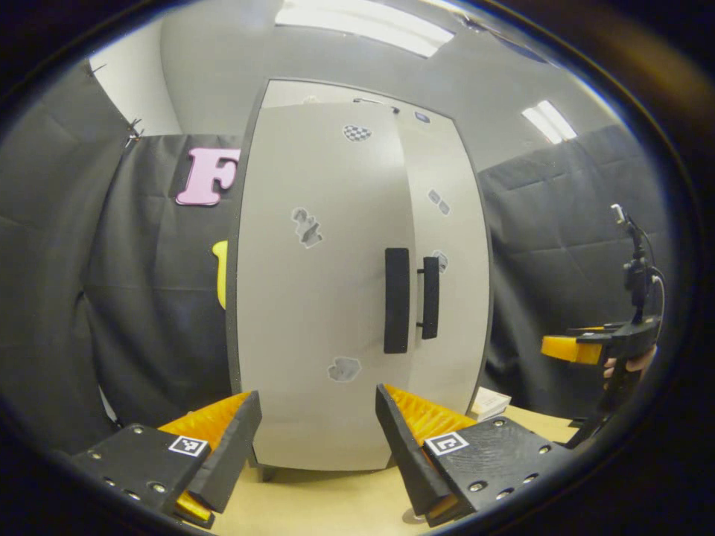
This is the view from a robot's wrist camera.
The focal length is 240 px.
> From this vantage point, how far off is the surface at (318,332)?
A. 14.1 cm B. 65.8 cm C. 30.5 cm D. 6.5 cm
C.
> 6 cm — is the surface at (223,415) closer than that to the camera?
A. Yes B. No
B.
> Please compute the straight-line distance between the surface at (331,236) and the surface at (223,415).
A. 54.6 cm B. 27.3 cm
B.
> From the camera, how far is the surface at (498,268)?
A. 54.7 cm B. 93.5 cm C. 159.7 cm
B.
